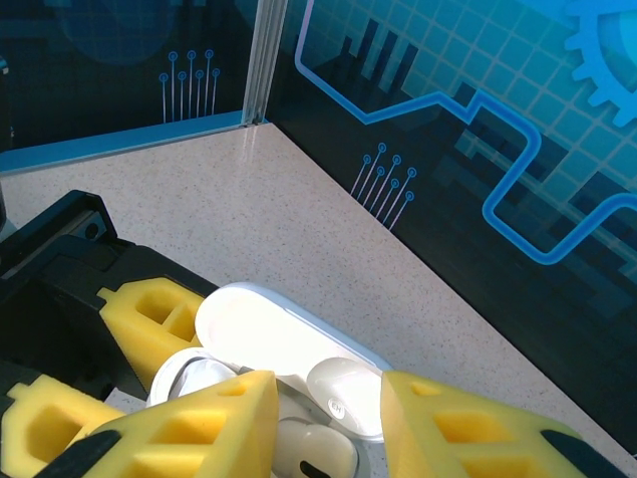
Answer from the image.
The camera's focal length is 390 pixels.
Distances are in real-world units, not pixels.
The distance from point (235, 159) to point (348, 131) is 22.7 centimetres.
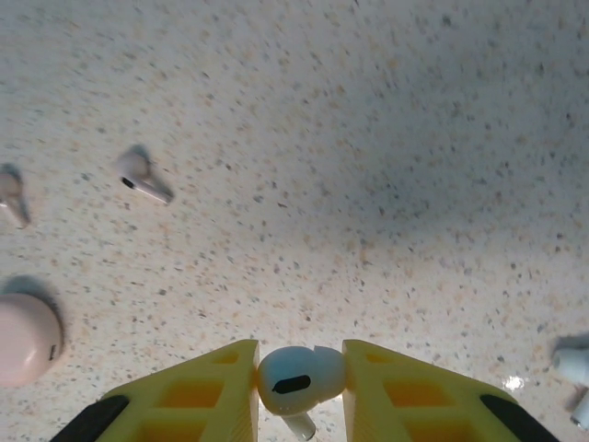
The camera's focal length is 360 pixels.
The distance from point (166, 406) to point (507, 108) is 15.9 centimetres.
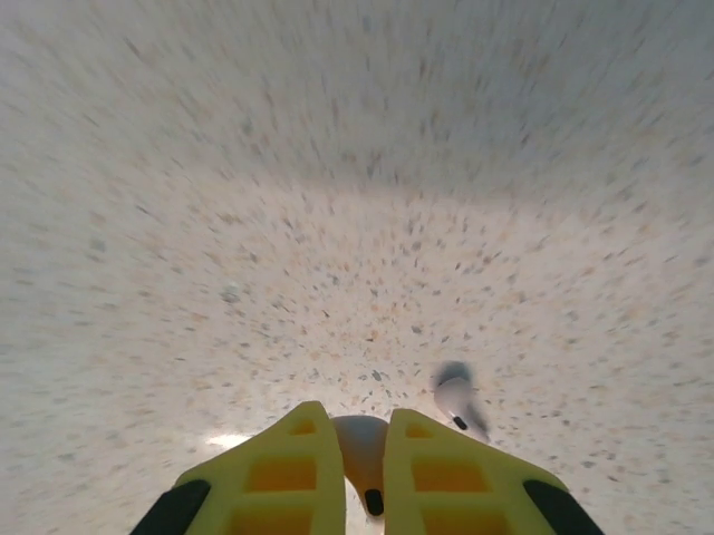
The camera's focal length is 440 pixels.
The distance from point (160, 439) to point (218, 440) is 2.8 centimetres.
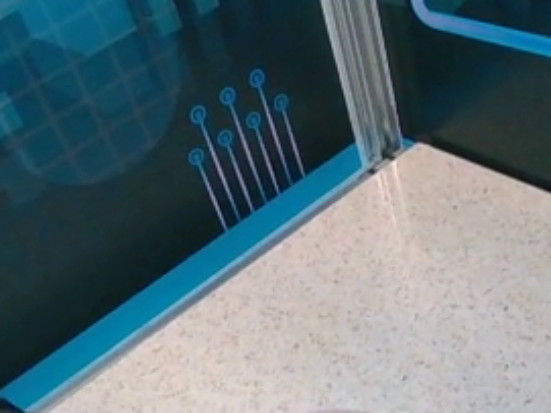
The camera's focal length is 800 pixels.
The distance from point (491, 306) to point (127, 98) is 37.1 centimetres.
